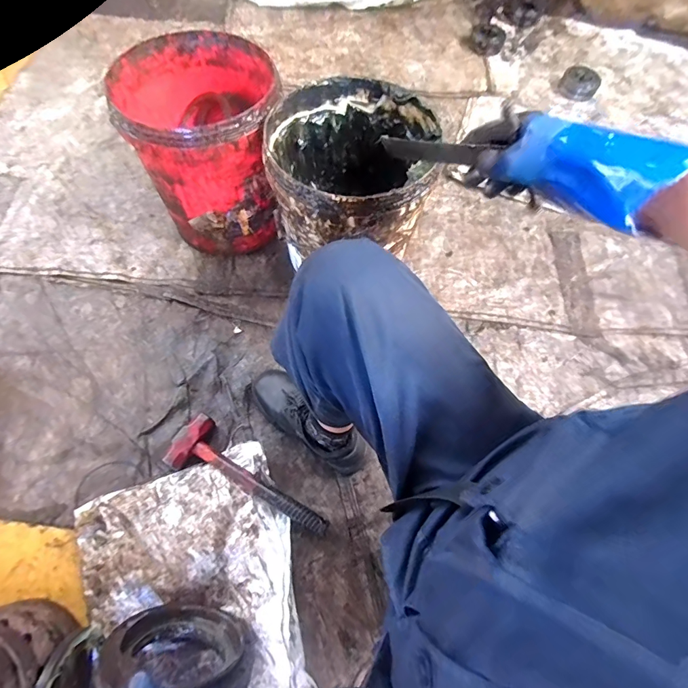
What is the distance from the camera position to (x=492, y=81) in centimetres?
121.4

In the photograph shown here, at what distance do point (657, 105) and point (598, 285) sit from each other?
64.9 cm

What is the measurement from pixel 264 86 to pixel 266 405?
65.1 cm

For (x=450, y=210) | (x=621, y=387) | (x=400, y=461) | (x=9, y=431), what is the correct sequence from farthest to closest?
(x=450, y=210) > (x=621, y=387) > (x=9, y=431) > (x=400, y=461)

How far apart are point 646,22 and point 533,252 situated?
3.699ft

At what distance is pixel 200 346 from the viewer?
83.6 centimetres

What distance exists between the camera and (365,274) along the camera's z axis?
0.360 m

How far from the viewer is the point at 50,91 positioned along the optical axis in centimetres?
114.7

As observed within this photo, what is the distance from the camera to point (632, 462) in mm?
194

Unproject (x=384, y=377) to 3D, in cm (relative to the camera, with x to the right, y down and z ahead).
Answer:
(3.7, 3.1, 36.7)

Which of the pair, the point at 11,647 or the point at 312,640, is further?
the point at 312,640

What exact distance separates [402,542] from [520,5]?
175.2 cm

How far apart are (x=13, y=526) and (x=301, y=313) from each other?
0.677 m

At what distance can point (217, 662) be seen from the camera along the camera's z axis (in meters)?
0.620

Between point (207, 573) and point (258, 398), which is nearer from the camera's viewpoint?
point (207, 573)

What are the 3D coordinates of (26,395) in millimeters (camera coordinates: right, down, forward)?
(-608, 99, 764)

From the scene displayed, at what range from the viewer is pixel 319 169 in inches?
33.85

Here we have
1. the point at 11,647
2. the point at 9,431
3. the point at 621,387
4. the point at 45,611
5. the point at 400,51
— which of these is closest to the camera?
the point at 11,647

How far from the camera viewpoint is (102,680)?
1.585ft

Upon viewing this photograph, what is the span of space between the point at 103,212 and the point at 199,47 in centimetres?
43.2

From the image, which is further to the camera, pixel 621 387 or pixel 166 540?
pixel 621 387

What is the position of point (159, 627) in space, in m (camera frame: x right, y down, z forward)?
(-0.271, 0.416, 0.586)

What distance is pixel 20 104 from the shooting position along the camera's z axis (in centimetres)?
109.2
